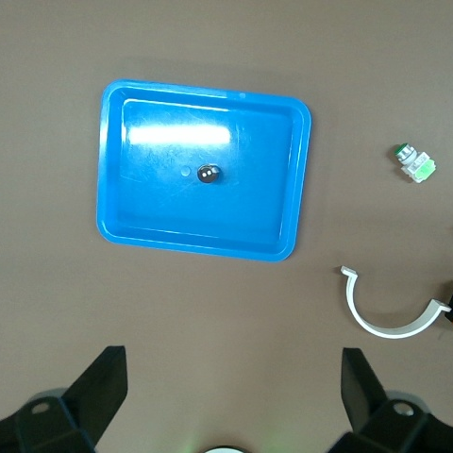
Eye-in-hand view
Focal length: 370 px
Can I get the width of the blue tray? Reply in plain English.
Roughly 32.9 centimetres.
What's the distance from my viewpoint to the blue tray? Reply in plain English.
It's about 60.4 centimetres away.
